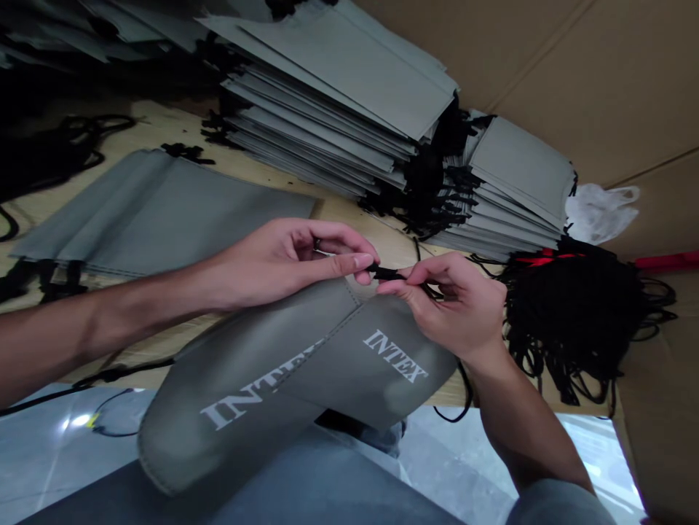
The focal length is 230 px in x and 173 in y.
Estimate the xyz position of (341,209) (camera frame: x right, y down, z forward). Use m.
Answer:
(-0.010, -0.098, 0.326)

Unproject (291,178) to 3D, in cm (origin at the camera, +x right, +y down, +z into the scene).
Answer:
(-7.8, -15.4, 33.2)

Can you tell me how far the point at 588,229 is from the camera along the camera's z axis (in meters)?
0.41

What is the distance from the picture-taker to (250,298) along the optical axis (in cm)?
15.5

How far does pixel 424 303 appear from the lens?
0.18 meters

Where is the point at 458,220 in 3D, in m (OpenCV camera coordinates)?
(0.146, -0.075, 0.288)

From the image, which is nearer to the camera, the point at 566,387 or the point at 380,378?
the point at 380,378

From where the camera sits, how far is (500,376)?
183mm

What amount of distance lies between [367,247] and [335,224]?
0.04 metres

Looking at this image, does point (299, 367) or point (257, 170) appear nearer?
point (299, 367)

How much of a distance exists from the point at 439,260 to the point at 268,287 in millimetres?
118

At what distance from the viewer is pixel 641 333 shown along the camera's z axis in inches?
11.71

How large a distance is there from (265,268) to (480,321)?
6.17 inches

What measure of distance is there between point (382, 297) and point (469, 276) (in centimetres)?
8.3

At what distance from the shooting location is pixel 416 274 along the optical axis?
174mm

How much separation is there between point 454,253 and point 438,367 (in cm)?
17.7

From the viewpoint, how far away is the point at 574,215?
405mm

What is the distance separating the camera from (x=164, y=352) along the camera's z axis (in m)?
0.23

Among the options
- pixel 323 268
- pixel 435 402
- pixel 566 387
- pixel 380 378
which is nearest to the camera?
pixel 323 268

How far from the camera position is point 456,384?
0.26 metres

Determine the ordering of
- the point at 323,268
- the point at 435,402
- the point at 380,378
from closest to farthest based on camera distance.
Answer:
the point at 323,268, the point at 380,378, the point at 435,402

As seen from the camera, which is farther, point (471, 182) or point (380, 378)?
point (471, 182)

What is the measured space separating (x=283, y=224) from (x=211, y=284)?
0.228 feet
